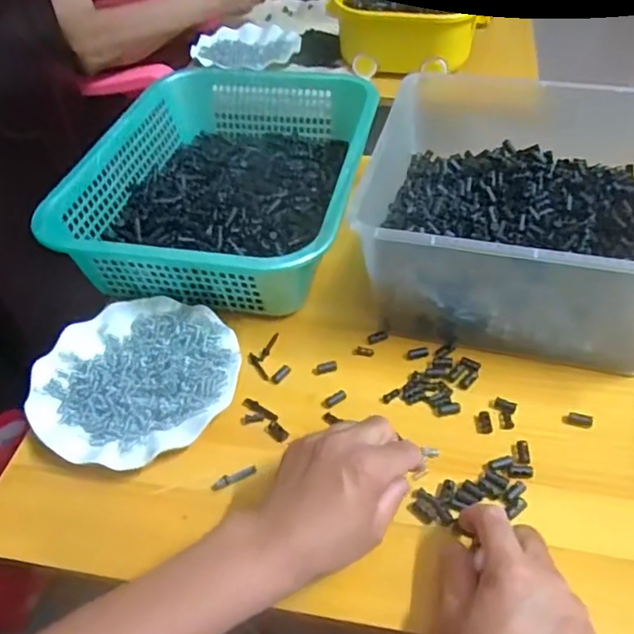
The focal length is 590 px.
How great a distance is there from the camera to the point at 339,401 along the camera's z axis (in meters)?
0.52

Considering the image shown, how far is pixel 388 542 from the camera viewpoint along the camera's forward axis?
43.2cm

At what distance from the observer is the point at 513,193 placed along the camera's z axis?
2.067 feet

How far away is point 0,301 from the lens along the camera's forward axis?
2.764 ft

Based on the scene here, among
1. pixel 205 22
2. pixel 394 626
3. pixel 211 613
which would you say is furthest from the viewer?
pixel 205 22

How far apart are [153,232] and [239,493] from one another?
11.84 inches

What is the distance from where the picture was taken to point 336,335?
0.58 m

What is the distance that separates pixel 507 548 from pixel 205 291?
1.179ft

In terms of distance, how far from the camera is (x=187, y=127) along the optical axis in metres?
0.82

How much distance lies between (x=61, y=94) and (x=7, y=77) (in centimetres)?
11.7

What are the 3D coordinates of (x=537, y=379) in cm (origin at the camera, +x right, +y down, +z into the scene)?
(20.0, 5.6, 53.5)

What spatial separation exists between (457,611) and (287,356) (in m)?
0.27

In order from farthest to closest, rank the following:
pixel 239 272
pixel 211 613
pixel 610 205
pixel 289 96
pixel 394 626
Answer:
pixel 289 96 → pixel 610 205 → pixel 239 272 → pixel 394 626 → pixel 211 613

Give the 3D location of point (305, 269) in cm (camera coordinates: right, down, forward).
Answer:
(-1.1, -4.6, 57.4)

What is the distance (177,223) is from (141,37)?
57.8cm

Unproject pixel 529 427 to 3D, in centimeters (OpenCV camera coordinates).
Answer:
(17.9, 9.3, 49.8)

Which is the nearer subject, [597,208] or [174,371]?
[174,371]

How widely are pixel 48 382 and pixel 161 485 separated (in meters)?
0.15

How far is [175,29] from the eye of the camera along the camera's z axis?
1.06 meters

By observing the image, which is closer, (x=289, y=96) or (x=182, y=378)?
(x=182, y=378)

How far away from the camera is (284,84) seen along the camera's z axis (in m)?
0.79

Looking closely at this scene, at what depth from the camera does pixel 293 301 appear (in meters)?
0.59

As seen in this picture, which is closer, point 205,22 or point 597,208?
point 597,208
